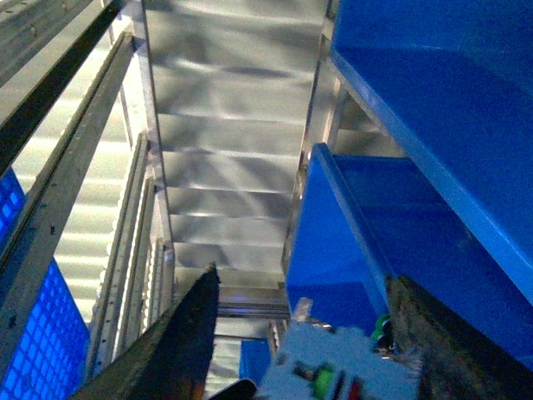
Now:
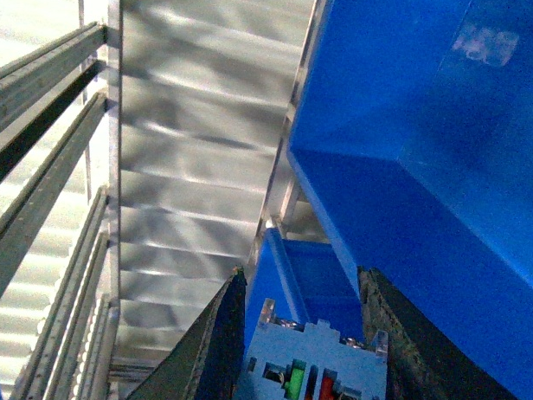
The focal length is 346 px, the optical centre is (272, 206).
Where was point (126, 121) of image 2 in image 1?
[156, 61]
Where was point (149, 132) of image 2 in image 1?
[180, 71]
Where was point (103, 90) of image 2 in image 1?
[128, 28]
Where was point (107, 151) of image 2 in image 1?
[142, 94]
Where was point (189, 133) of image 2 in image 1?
[220, 67]
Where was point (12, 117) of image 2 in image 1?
[45, 47]
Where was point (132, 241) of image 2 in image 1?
[178, 185]
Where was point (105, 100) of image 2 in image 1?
[132, 38]
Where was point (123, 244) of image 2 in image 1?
[169, 189]
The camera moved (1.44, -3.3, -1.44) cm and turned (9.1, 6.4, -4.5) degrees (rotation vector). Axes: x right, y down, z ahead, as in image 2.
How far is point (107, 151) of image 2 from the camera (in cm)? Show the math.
Same point in image 1: (142, 94)
Lens distortion: small
Without the rotation = (142, 94) rotated by (-9.1, -6.4, 4.5) degrees = (110, 137)
Shift in y = 137 - 151 = -14 px
Pixels from centre = 137 - 206 = -69 px
Depth = (focal length * move down - pixels from centre * move ahead) / shift = (346 * (-3.3) - (-69) * (-1.44)) / (-14) = (-1141.8 - 99.36) / (-14) = -1241.16 / (-14) = 88.7 cm
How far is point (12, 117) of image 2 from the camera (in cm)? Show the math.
Same point in image 1: (45, 47)
Lens distortion: small
Without the rotation = (45, 47) rotated by (-9.1, -6.4, 4.5) degrees = (14, 81)
Shift in y = 81 - 117 = -36 px
Pixels from centre = 81 - 206 = -125 px
Depth = (focal length * move down - pixels from centre * move ahead) / shift = (346 * (-3.3) - (-125) * (-1.44)) / (-36) = (-1141.8 - 180) / (-36) = -1321.8 / (-36) = 36.7 cm
